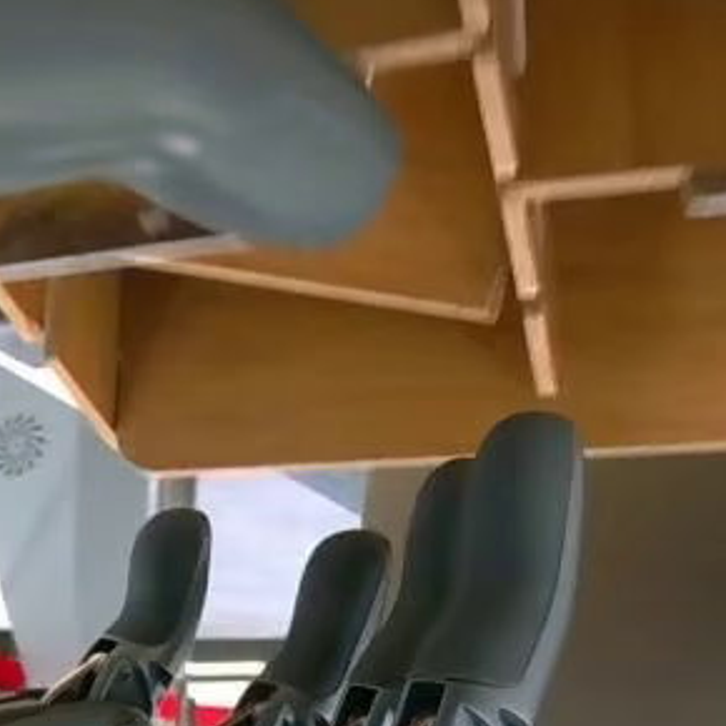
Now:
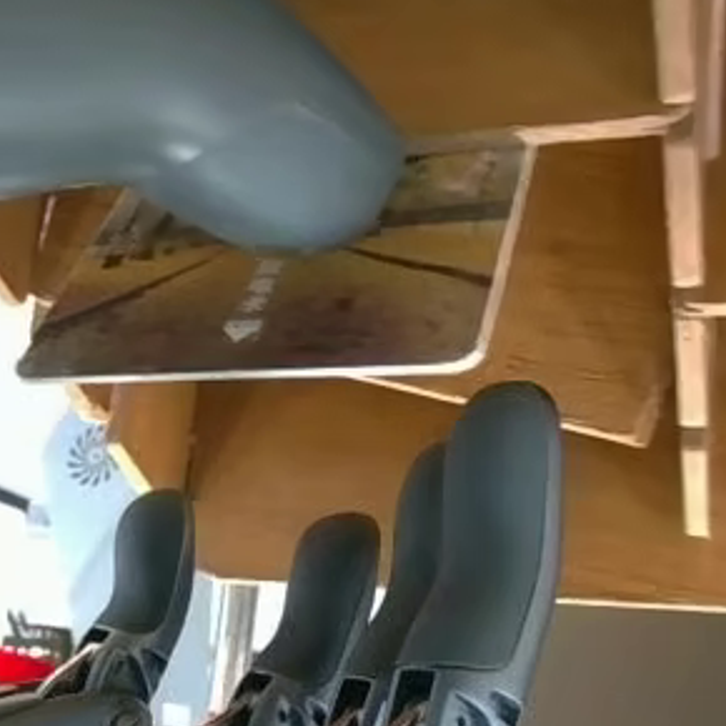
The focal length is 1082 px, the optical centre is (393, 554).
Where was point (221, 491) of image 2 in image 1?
[147, 402]
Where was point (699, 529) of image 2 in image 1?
[548, 387]
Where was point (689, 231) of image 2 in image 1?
[501, 124]
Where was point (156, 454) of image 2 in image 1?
[89, 369]
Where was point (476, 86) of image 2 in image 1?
[323, 18]
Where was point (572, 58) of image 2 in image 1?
out of view
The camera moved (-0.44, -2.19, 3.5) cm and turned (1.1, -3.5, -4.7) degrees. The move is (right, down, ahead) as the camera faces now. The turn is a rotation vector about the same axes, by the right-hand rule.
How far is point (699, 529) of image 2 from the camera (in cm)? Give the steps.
Same point in image 1: (548, 387)
Lens distortion: small
With the camera's turn undone = (548, 387) rotated by (-1.1, 3.5, 4.7) degrees = (628, 423)
Shift in y = 423 − 529 = -106 px
Pixels from centre = 423 − 554 = -131 px
Depth = (focal length × move down − pixels from centre × move ahead) / shift = (1082 × (-2.19) − (-131) × 3.5) / (-106) = (-2369.58 − (-458.5)) / (-106) = -1911.08 / (-106) = 18.0 cm
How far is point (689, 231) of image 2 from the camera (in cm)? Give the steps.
Same point in image 1: (501, 124)
Lens distortion: small
With the camera's turn undone = (501, 124) rotated by (-1.1, 3.5, 4.7) degrees = (601, 157)
Shift in x = 601 − 689 = -88 px
Pixels from centre = 601 − 393 = 208 px
Depth = (focal length × move right − pixels from centre × move ahead) / shift = (1082 × (-0.44) − 208 × 3.5) / (-88) = (-476.08 − 728) / (-88) = -1204.08 / (-88) = 13.7 cm
